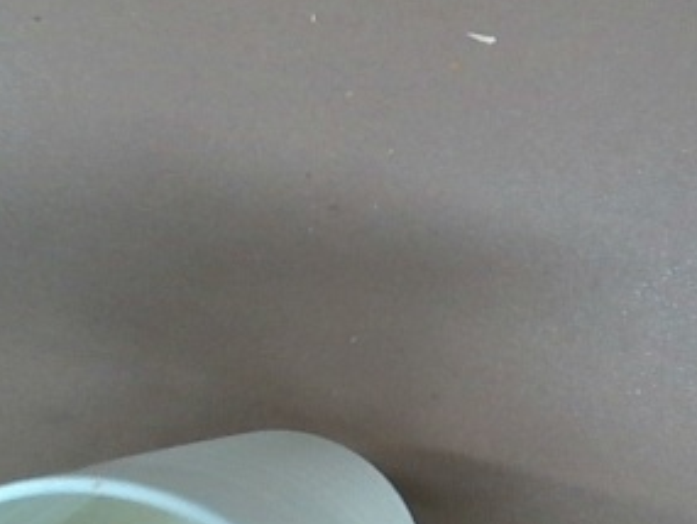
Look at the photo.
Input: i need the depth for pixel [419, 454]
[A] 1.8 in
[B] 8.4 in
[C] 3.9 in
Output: [B] 8.4 in
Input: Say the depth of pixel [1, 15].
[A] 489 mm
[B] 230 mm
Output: [B] 230 mm
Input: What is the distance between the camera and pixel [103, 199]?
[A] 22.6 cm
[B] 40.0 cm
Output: [A] 22.6 cm
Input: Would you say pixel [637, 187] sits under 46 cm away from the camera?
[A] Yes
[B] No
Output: [A] Yes
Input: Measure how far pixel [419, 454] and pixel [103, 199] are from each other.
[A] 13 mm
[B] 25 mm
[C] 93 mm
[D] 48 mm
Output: [C] 93 mm
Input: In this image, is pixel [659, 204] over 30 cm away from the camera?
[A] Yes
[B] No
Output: [B] No
